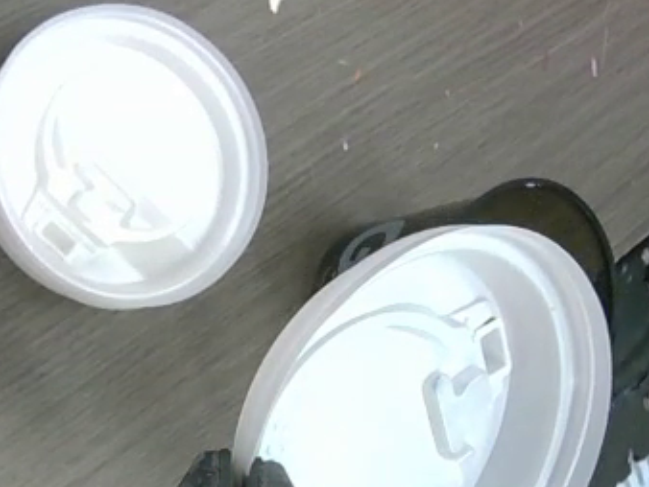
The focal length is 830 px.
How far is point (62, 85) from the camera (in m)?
0.24
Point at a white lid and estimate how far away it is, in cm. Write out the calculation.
Position in the image: (120, 167)
Endpoints: (55, 291), (188, 26)
Apparent span = √((188 − 55)² + (291 − 26)²) = 297 px
Actual span ≈ 9.3 cm
Distance from the camera = focal length × actual span / apparent span = 830 × 9.3 / 297 = 26.0 cm
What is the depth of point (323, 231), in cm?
34.3
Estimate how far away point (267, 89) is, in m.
0.32
